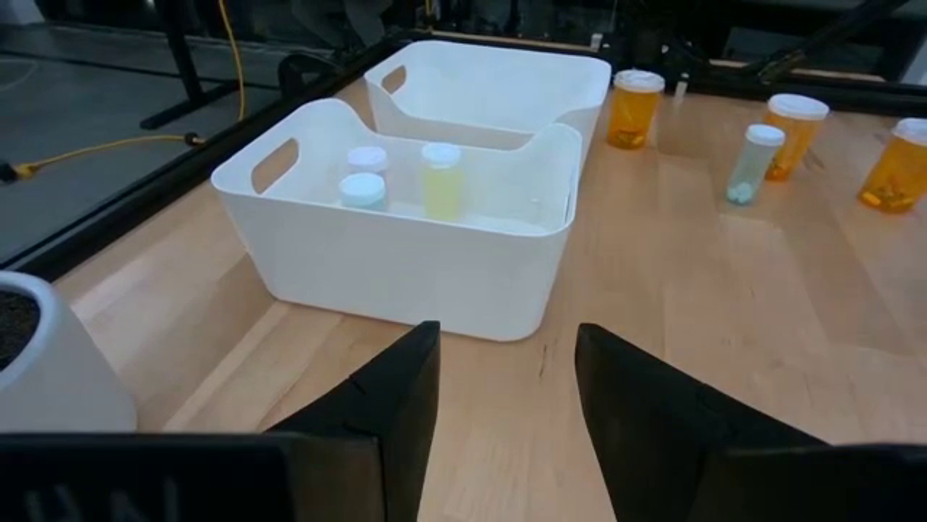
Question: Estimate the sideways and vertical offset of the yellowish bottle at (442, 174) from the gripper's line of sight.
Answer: Left by 2.8 cm; up by 0.5 cm.

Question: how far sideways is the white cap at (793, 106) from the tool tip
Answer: Right by 26.8 cm.

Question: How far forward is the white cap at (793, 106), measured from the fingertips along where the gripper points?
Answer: About 32.5 cm.

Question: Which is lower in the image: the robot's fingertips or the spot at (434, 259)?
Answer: The robot's fingertips.

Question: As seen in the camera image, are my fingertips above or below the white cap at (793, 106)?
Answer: Below.

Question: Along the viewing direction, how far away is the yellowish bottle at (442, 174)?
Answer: About 31.5 cm.

